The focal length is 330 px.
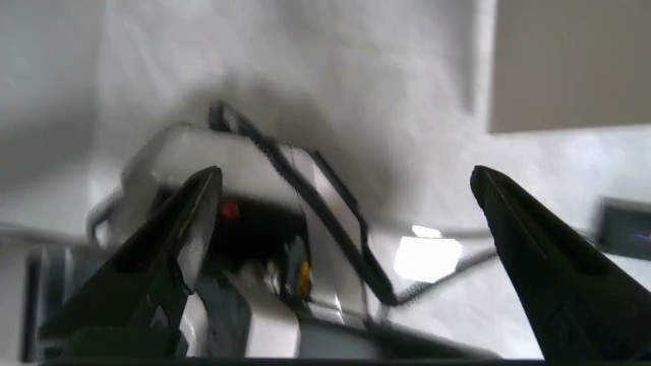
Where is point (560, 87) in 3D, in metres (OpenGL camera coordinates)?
(0.271, 0.108, -0.381)

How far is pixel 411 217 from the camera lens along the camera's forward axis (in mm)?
766

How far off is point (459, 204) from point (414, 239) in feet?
0.419

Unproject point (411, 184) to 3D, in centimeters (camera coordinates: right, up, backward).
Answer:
(19.3, -0.6, -75.3)

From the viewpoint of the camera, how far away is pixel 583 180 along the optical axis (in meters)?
0.677

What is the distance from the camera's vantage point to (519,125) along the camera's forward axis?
47.1cm

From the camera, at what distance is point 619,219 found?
66.3 cm

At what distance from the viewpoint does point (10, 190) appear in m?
0.689

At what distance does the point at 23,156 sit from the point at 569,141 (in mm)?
1131

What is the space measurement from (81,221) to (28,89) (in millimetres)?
361

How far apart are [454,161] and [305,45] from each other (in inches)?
16.56

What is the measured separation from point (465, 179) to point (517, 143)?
0.409ft

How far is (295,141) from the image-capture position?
2.555 feet

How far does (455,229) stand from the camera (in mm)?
757

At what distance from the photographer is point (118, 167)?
0.874 metres

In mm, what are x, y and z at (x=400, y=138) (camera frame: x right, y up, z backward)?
(167, 96, -745)

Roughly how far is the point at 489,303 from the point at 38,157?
42.23 inches

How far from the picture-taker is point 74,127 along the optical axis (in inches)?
30.92
